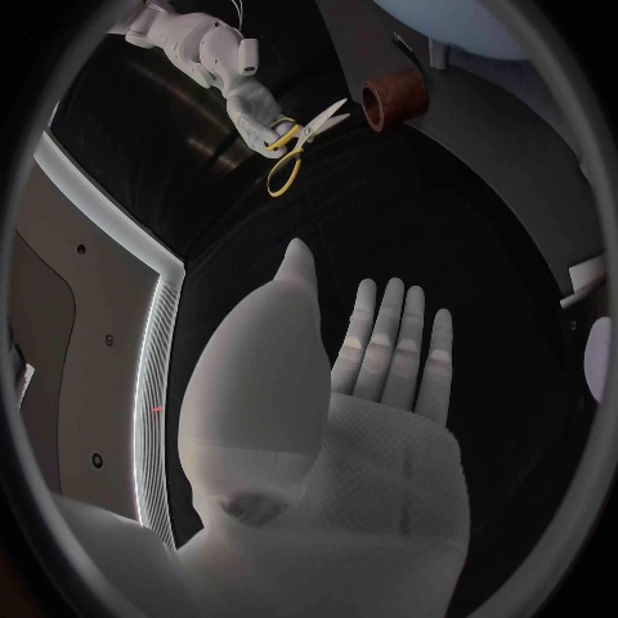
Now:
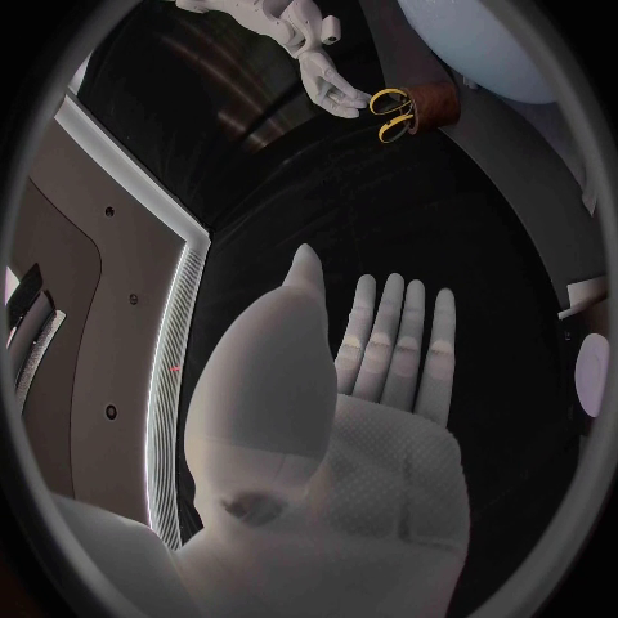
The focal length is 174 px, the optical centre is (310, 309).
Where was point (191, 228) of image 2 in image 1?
[164, 259]
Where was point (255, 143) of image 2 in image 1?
[225, 165]
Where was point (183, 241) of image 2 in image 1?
[157, 274]
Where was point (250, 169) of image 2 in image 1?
[220, 193]
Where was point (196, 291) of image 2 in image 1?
[173, 325]
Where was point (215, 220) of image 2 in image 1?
[189, 249]
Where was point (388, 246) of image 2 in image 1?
[363, 255]
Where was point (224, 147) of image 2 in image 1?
[193, 173]
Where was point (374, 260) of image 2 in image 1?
[350, 272]
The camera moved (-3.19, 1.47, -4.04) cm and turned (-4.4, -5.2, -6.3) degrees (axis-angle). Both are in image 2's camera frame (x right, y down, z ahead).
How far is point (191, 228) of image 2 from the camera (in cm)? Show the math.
In image 1: (164, 259)
Lens distortion: too large to triangulate
Estimated depth ≈ 132.7 cm
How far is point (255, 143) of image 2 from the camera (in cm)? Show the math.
In image 1: (225, 165)
Lens distortion: too large to triangulate
Estimated depth ≈ 100.9 cm
